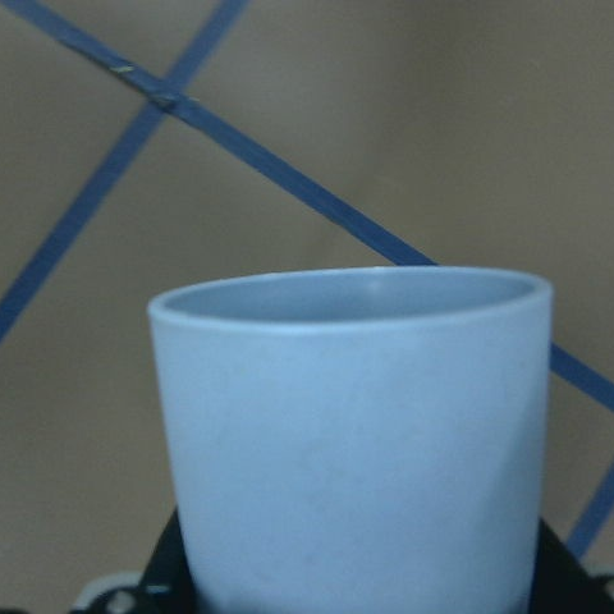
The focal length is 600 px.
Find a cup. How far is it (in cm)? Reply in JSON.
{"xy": [354, 409], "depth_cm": 10.6}
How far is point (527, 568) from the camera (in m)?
0.12
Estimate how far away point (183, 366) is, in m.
0.12
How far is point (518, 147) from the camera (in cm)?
25.6
